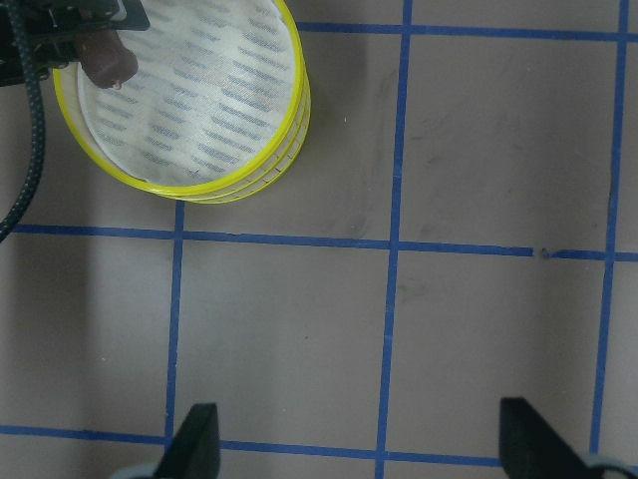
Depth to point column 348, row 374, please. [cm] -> 52.4
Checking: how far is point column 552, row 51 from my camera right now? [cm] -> 50.2
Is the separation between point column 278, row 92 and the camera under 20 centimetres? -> No
